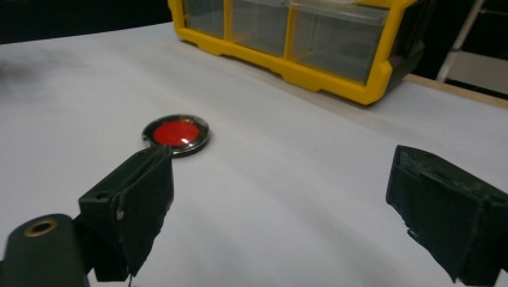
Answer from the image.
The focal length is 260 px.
I'd like to know the width of the red-and-black round button. [cm]
6.0
How far back from the lens is the red-and-black round button (cm)?
24.6
